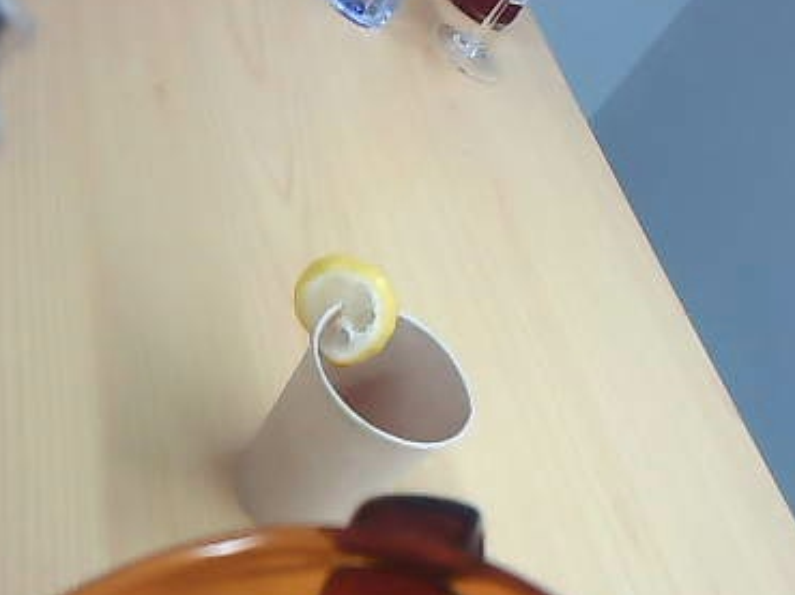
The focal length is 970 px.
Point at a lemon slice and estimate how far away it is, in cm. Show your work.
Location: (344, 284)
Opposite edges: (322, 258), (371, 356)
Size in pixels = sqrt((371 - 322)^2 + (356 - 258)^2) = 110 px
Actual size: about 4.4 cm
Depth = focal length * actual size / size in pixels = 970 * 4.4 / 110 = 38.8 cm
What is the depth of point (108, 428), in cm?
40.8
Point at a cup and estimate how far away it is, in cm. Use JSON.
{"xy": [349, 428], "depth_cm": 36.2}
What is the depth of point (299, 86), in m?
0.670
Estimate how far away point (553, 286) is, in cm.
71.1
